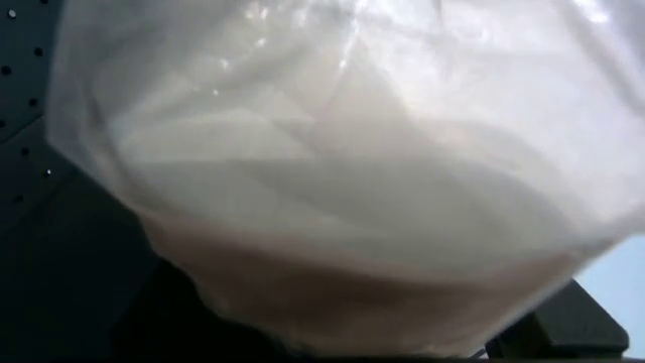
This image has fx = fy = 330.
### If I drew a straight line from the spot at pixel (19, 65) to the spot at pixel (39, 46), how long would it be in centimetres? Reply in plain English.
2.0 cm

### What's the camera depth reading for the spot at pixel (39, 46) in centimetres? Reply in plain English.
The spot at pixel (39, 46) sits about 24.5 cm away.

### Looking at this photo, what's the depth of the spot at pixel (19, 65) in centimetres? Reply in plain English.
It's roughly 23.7 cm from the lens.

